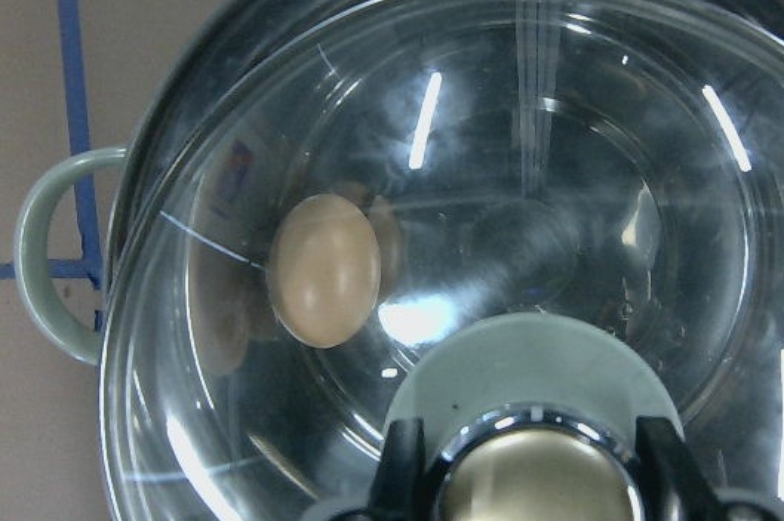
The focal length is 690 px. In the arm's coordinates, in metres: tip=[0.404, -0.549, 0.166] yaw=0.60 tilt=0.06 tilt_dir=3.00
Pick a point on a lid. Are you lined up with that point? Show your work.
Lid: at (710, 237)
Where the gripper would land: (528, 456)
Gap right in the picture ≈ 0.076 m
Gap up in the picture ≈ 0.035 m
Picture right, in the arm's axes = (cos(yaw), sin(yaw)) = (cos(0.60), sin(0.60)) = (0.825, 0.565)
Picture up, in the arm's axes = (-sin(yaw), cos(yaw)) = (-0.565, 0.825)
Move = gap right × picture right + gap up × picture up = 0.076 × (0.825, 0.565) + 0.035 × (-0.565, 0.825) = (0.043, 0.072) m
Goal = tip + move = (0.404, -0.549) + (0.043, 0.072) = (0.447, -0.477) m
Length of the move = √(0.043² + 0.072²) = 0.084 m
Lined up (within 0.02 m)? 0.084 ≥ 0.02, so no
